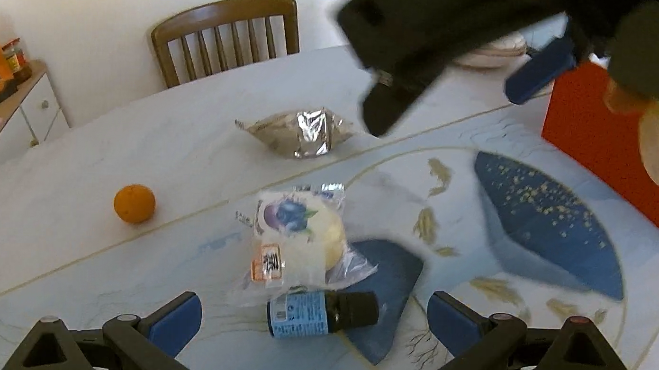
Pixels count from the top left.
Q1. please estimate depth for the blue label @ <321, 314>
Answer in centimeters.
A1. 18.5 cm

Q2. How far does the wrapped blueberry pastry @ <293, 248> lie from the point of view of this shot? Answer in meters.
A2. 0.193 m

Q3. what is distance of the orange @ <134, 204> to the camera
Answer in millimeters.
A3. 267 mm

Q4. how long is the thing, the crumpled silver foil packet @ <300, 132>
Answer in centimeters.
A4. 8.8 cm

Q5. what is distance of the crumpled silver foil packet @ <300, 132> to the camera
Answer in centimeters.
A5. 29.5 cm

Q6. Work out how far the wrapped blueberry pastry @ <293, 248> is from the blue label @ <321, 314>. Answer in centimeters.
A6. 3.9 cm

